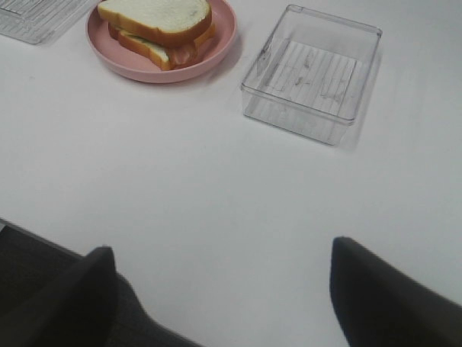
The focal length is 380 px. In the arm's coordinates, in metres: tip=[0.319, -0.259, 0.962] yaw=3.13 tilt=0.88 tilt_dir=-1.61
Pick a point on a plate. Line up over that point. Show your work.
Plate: pixel (134, 66)
Going straight down, the gripper lands at: (203, 342)
Error right in the picture ≈ -0.095 m
Error up in the picture ≈ 0.338 m
Picture right, in the arm's axes = (cos(yaw), sin(yaw)) = (cos(3.13), sin(3.13)) = (-1.000, 0.012)
Picture up, in the arm's axes = (-sin(yaw), cos(yaw)) = (-0.012, -1.000)
Move = error right · picture right + error up · picture up = -0.095 · (-1.000, 0.012) + 0.338 · (-0.012, -1.000) = (0.091, -0.339) m
Goal = tip + move = (0.319, -0.259) + (0.091, -0.339) = (0.410, -0.598) m
Distance to move = √(0.091² + (-0.339)²) = 0.351 m
Lined up before the move (within 0.02 m)? 0.351 ≥ 0.02, so no
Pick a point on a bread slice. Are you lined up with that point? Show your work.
Bread slice: pixel (169, 23)
Going straight down, the gripper lands at: (203, 342)
Error right in the picture ≈ -0.047 m
Error up in the picture ≈ 0.366 m
Picture right, in the arm's axes = (cos(yaw), sin(yaw)) = (cos(3.13), sin(3.13)) = (-1.000, 0.012)
Picture up, in the arm's axes = (-sin(yaw), cos(yaw)) = (-0.012, -1.000)
Move = error right · picture right + error up · picture up = -0.047 · (-1.000, 0.012) + 0.366 · (-0.012, -1.000) = (0.043, -0.367) m
Goal = tip + move = (0.319, -0.259) + (0.043, -0.367) = (0.362, -0.626) m
Distance to move = √(0.043² + (-0.367)²) = 0.370 m
Lined up (within 0.02 m)? 0.370 ≥ 0.02, so no
